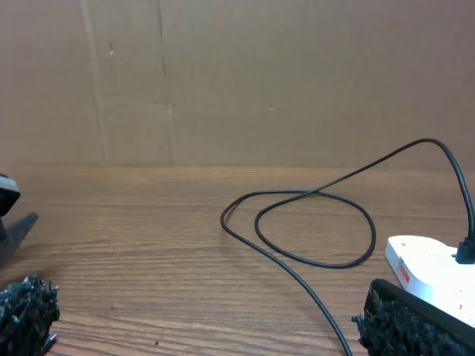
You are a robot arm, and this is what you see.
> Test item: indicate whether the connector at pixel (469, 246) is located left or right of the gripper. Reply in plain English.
Measured against the claw, the connector at pixel (469, 246) lies right.
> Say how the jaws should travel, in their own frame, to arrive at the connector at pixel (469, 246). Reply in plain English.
Using the gripper's own axes, the move from the fingertips to the connector at pixel (469, 246) is 23.9cm right, 11.1cm down and 17.2cm forward.
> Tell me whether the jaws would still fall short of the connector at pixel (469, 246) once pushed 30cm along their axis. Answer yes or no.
No
